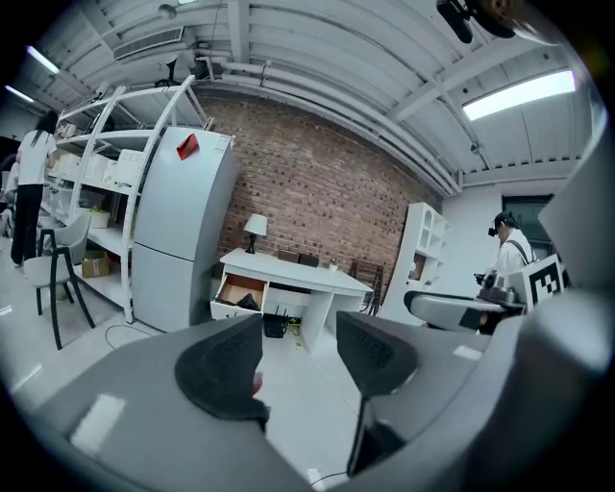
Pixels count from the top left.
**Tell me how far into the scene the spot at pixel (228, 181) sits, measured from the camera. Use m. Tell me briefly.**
Looks like 1.0 m.

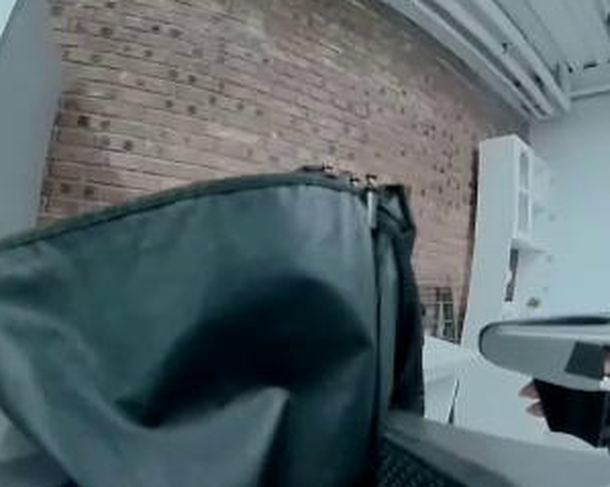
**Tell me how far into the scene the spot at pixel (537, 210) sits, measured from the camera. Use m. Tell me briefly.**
Looks like 2.0 m.

